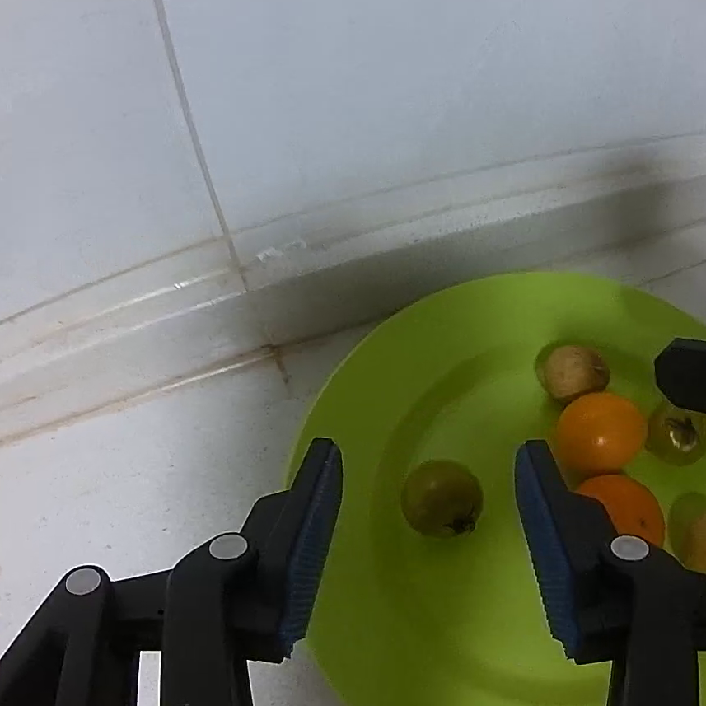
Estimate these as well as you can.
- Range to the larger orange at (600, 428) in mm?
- The larger orange at (600, 428) sits about 178 mm away.
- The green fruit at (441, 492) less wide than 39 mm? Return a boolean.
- True
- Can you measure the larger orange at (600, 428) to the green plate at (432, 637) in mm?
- It comes to 98 mm.
